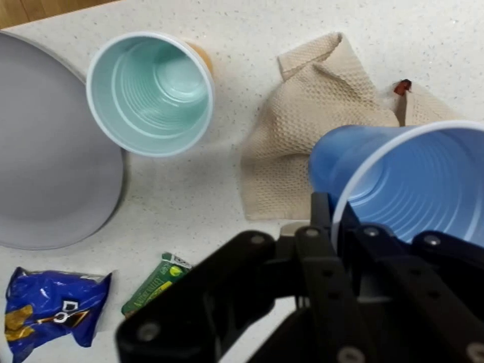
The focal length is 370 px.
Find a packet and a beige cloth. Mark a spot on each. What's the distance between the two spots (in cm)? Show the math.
Packet: at (55, 298), depth ≈ 48.2 cm
Beige cloth: at (323, 99), depth ≈ 37.2 cm
Offset across the image ≈ 40.6 cm
Depth offset = 48.2 − 37.2 = 11.0 cm
Straight-line distance = √(offset across the image² + depth offset²) = √(40.6² + 11.0²) = 42.1 cm
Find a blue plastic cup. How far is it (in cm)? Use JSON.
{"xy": [440, 177], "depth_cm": 22.0}
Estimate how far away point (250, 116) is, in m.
0.41
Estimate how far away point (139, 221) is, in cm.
46.5
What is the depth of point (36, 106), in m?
0.40
